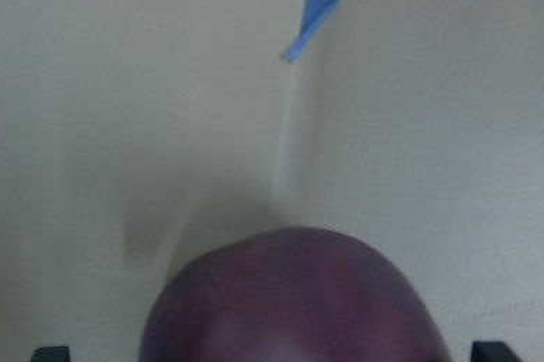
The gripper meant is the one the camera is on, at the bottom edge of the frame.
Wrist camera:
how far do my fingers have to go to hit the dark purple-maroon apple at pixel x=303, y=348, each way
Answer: 0.01 m right, 0.01 m up, 0.02 m back
